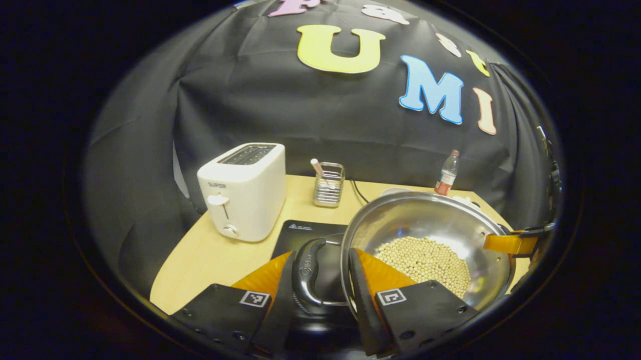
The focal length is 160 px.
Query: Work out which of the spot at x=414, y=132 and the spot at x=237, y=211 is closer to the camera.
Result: the spot at x=237, y=211
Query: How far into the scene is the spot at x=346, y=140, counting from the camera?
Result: 57 centimetres
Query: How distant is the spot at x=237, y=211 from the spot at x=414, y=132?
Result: 68 centimetres
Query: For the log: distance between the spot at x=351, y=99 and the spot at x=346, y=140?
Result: 18 centimetres
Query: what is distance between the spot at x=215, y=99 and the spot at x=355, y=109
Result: 54 centimetres
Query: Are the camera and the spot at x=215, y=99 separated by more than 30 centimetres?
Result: yes
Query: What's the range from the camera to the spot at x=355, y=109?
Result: 51 centimetres
